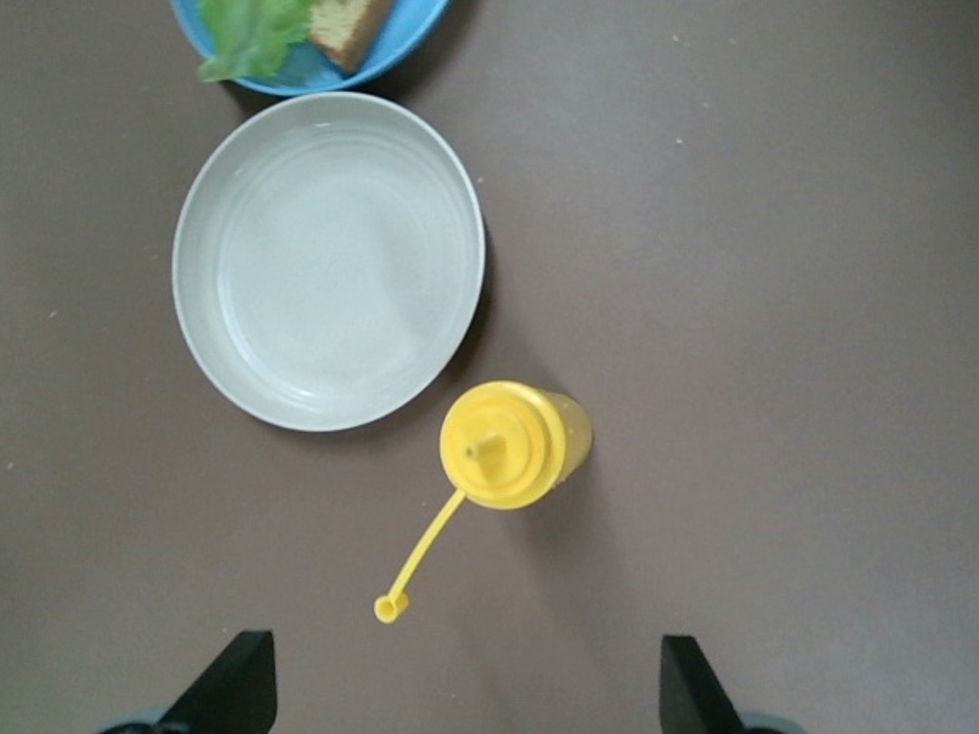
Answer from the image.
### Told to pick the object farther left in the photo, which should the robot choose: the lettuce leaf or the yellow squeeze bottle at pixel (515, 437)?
the lettuce leaf

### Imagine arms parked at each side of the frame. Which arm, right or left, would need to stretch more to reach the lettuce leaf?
right

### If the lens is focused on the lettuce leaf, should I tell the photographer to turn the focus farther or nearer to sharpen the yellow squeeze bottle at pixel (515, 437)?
nearer

